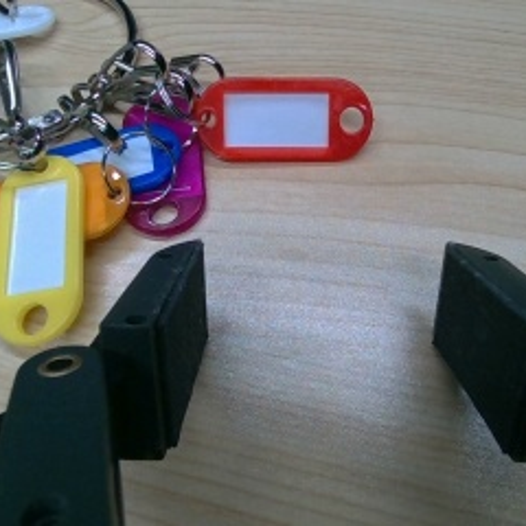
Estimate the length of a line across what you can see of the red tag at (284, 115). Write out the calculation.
Physical span ~ 2.1 cm
Opposite edges: (284, 77), (284, 158)
Span in pixels = 158 - 77 = 81 px
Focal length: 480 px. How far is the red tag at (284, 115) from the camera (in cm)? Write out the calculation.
Distance from the camera = focal length * physical span / span in pixels = 480 * 2.1 / 81 = 12.4 cm
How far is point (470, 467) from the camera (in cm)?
9.8
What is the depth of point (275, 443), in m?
0.10
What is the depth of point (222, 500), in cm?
9.4
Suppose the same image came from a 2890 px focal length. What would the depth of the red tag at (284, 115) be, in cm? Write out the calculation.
Distance from the camera = focal length * physical span / span in pixels = 2890 * 2.1 / 81 = 74.9 cm
